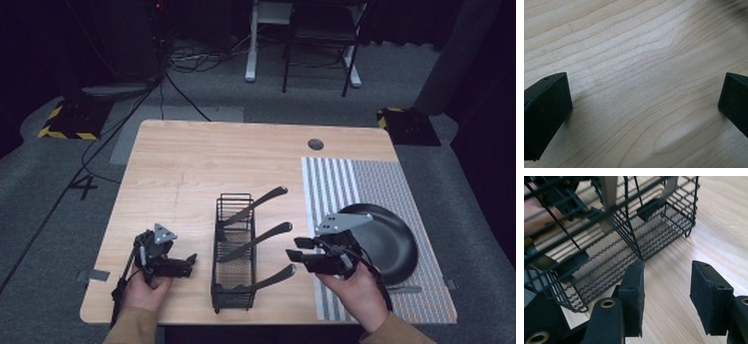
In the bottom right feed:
> Depth comparison between the surface at 722,223 and the surface at 704,267: which is farther?
surface at 722,223
> Estimate depth: the surface at 547,305. Answer in millimetres. Leave out the unit.
268
> What is the distance between the surface at 547,305 and the surface at 655,194, measured point to point, in millimetres? Leave out the unit.
271
> Guess how far the surface at 708,202 is from the lens. Answer in millimetres. Leave out the unit.
292
> What depth does the camera see the surface at 609,300 at, in millimetres? Leave out the unit.
72
> What's the depth to the surface at 718,263, in millimetres? Leave out the unit.
227
> How far would I have to move to get from the surface at 722,223 to the surface at 718,263 in a straight line, in millimetres? Leave out the unit.
78
> How far does the surface at 655,194 lie from the point of view of this shot, in millimetres? Leave out the unit.
335
